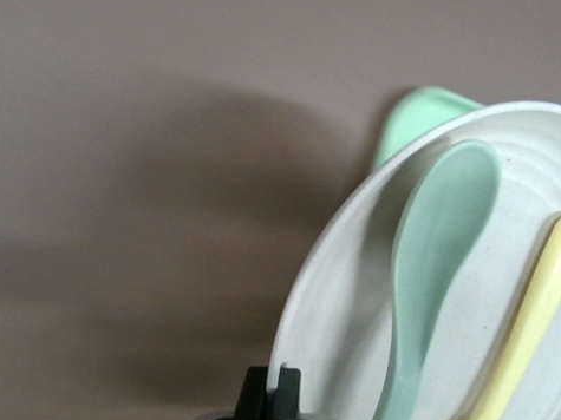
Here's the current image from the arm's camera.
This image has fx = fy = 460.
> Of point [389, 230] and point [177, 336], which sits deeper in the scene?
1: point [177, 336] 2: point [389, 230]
1
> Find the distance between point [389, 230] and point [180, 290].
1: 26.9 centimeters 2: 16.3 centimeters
2
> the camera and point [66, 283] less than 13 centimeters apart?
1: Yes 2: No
2
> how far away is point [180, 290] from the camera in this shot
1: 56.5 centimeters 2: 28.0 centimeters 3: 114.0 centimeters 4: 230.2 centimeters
2
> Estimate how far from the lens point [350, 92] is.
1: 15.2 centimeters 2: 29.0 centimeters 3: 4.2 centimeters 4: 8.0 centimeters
2
